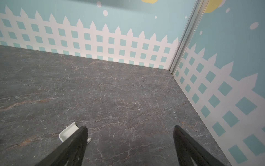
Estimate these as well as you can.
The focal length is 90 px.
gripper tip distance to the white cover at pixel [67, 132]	17.6 centimeters.
